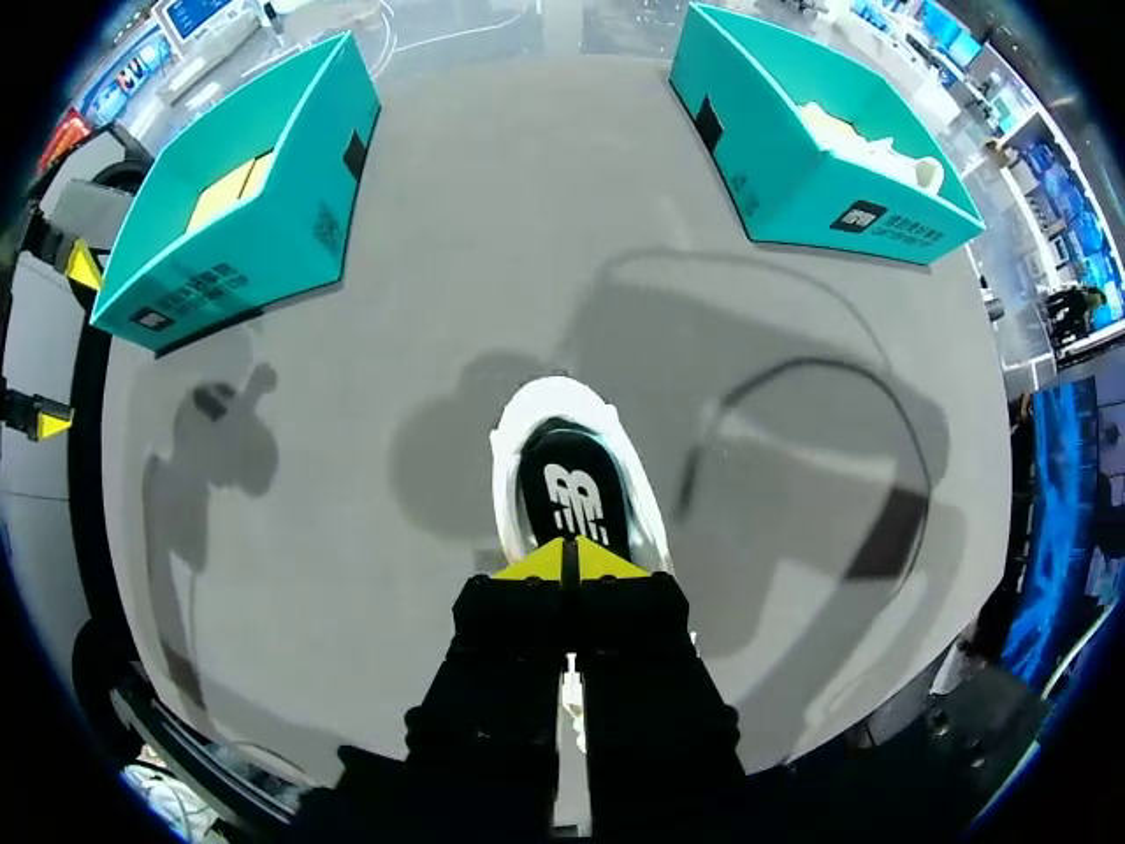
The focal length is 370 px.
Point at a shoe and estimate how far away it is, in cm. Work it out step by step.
Location: (568, 473)
Edges: (492, 477), (643, 472)
Size in the image = √((643 − 492)² + (477 − 472)²) = 151 px
Physical size ≈ 7.8 cm
Depth = focal length × physical size / size in the image = 370 × 7.8 / 151 = 19.1 cm
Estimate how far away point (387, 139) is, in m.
0.323
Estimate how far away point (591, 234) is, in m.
0.305
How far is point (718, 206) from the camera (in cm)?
31.7
